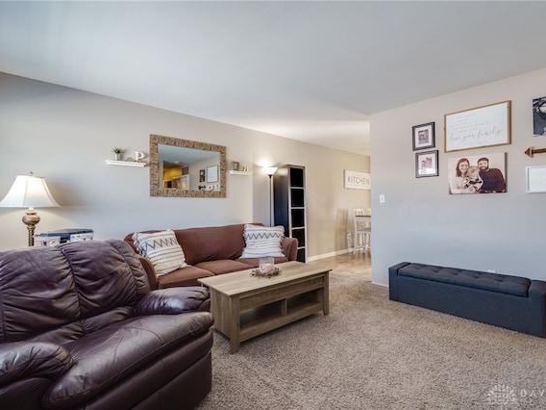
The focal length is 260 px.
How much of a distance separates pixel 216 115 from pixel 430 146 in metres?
2.91

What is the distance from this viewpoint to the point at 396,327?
2.40m

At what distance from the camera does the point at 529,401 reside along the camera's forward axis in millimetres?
1441

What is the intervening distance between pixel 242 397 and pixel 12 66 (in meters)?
3.41

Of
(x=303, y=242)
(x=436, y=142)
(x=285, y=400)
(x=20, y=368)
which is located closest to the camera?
(x=20, y=368)

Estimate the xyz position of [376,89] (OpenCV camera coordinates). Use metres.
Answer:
(1.19, -1.32, 2.96)

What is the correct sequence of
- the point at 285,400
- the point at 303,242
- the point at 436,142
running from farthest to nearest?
the point at 303,242 → the point at 436,142 → the point at 285,400

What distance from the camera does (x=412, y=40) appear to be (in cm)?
205

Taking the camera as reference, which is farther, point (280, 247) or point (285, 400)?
point (280, 247)

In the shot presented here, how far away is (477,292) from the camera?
8.05 ft

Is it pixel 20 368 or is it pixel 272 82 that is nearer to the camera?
pixel 20 368

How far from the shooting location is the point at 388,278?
3334 mm

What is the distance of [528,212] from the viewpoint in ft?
8.27

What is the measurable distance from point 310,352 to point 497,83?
10.8ft

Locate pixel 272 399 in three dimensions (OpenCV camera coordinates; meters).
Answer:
(0.00, 1.15, 1.56)

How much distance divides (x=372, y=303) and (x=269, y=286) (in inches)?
57.8

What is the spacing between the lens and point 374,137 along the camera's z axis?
3.79 m

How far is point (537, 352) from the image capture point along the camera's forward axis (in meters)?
1.91

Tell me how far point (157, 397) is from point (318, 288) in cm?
173

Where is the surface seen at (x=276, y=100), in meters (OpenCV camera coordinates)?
(0.05, -1.29, 3.26)

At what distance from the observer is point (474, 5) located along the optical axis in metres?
1.67

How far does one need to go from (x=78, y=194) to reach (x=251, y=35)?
8.18 ft
